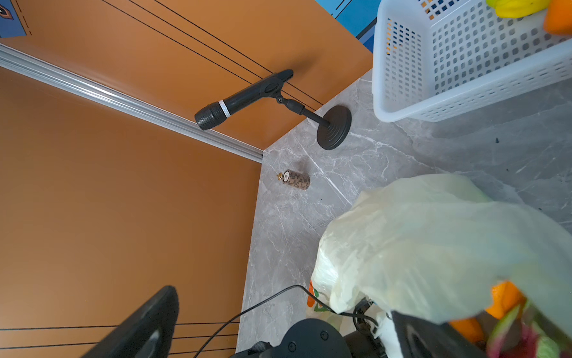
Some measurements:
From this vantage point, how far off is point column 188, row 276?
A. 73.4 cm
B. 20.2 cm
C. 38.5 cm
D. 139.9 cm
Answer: A
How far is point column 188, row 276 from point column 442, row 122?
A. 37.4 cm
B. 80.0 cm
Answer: B
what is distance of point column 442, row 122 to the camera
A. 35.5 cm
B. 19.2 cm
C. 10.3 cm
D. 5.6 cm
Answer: A
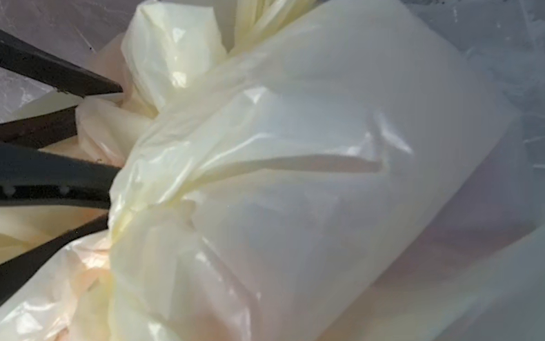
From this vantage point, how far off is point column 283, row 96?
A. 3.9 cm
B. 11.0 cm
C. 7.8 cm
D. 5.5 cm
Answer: B
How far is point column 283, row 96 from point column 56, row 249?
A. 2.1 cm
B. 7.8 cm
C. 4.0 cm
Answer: B
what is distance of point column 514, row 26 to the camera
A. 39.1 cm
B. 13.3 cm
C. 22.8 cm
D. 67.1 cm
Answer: C
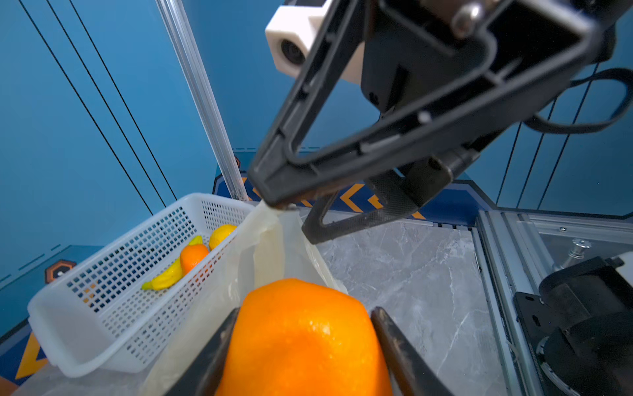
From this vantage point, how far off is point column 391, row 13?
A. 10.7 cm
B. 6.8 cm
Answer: B
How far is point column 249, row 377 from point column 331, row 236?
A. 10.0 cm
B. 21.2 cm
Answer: A
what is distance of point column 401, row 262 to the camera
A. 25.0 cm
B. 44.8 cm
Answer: B
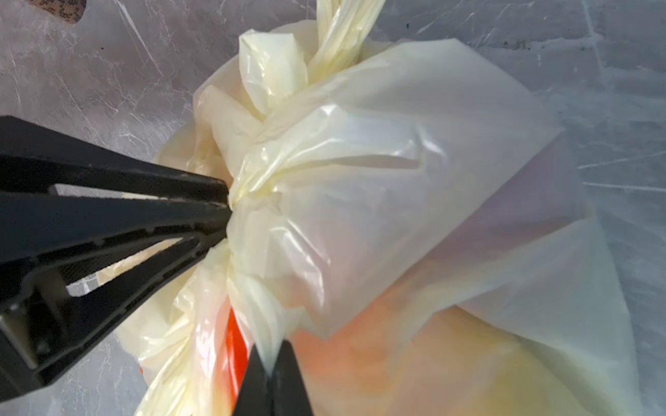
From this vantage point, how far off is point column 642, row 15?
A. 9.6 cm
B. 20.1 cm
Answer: B
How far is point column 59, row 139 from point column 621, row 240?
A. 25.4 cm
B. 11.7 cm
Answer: A
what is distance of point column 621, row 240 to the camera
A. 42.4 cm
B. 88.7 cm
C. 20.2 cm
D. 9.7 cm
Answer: C
